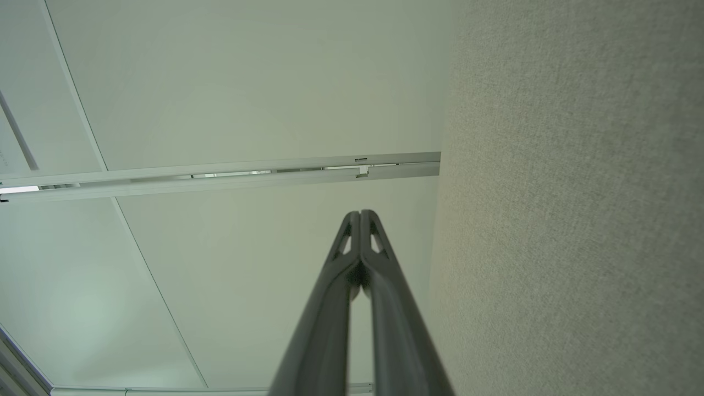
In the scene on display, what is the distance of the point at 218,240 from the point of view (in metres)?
0.72

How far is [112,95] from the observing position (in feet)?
1.86

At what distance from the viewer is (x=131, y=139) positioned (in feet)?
1.99

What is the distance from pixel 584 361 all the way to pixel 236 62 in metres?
0.64

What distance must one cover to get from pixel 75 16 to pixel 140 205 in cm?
41.9

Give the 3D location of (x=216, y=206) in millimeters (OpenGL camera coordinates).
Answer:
(-341, -26, -680)

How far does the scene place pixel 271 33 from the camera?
0.52m

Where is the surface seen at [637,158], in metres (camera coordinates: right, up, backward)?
(0.125, 0.017, -0.115)

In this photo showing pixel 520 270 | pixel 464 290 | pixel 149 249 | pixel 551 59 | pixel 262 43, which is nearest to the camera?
pixel 551 59

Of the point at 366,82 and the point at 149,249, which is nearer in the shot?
the point at 366,82

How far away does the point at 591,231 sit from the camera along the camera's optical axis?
14.0cm

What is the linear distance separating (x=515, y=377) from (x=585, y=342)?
87mm

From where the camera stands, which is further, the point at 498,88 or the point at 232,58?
the point at 232,58

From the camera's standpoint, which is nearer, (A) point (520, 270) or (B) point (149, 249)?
(A) point (520, 270)

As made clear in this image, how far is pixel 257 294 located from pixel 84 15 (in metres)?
0.74

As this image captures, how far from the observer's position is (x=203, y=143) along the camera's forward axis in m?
0.61

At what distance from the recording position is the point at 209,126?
0.59m

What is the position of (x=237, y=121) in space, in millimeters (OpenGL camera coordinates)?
(-250, 163, -590)

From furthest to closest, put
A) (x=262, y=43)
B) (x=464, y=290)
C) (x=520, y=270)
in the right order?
(x=262, y=43), (x=464, y=290), (x=520, y=270)

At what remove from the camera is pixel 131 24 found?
50.0 centimetres

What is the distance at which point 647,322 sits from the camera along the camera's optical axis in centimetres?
11.5

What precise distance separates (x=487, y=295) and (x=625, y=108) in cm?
18.3

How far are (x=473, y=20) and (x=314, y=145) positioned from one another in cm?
42.8
